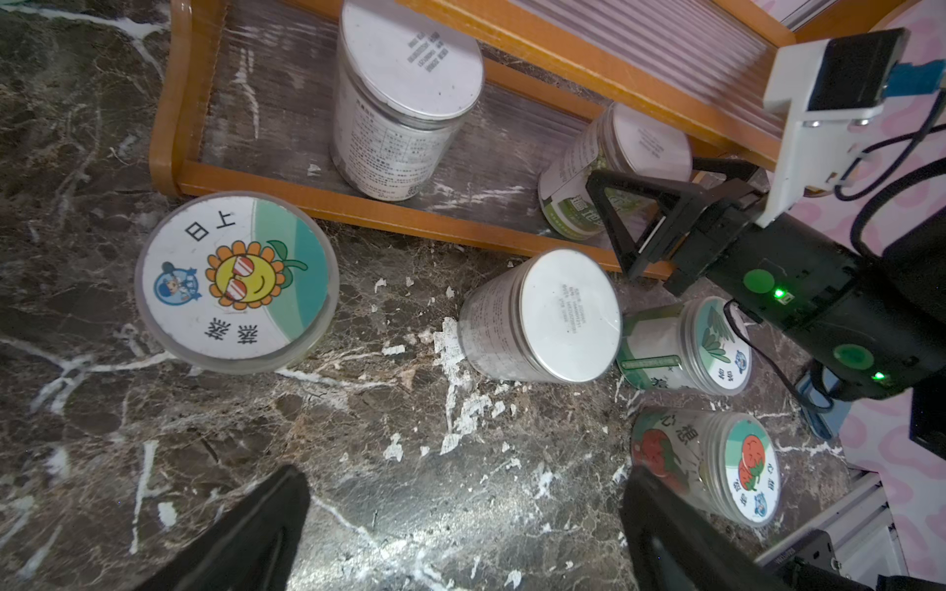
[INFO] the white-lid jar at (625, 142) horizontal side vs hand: right
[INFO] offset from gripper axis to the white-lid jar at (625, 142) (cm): right: 12.3 and up: 7.2
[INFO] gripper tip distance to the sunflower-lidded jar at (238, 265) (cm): 13.8
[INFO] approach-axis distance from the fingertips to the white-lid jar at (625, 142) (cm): 20.7
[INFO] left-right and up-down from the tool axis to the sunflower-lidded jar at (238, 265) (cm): left: 10.6 and up: 2.9
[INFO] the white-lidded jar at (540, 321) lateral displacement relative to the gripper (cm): right: 4.8
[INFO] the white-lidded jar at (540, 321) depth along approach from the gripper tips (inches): 4.5
